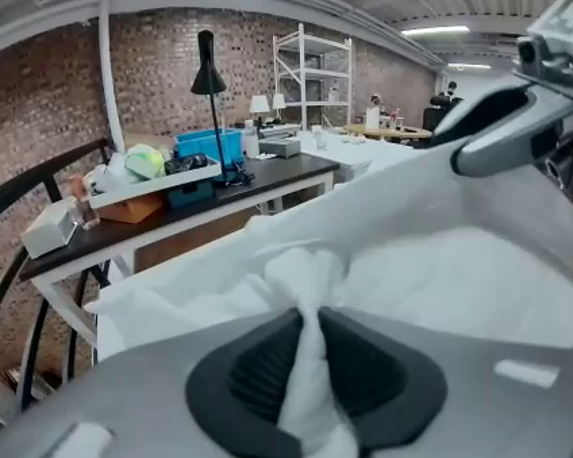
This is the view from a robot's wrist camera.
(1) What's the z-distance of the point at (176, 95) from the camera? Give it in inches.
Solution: 78.9 in
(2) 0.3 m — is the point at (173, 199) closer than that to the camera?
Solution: No
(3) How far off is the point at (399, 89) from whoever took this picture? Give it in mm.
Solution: 4069 mm
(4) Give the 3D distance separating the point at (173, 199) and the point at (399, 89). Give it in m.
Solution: 5.868 m
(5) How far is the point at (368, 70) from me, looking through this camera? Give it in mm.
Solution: 3320 mm
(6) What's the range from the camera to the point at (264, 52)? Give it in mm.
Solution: 2248 mm
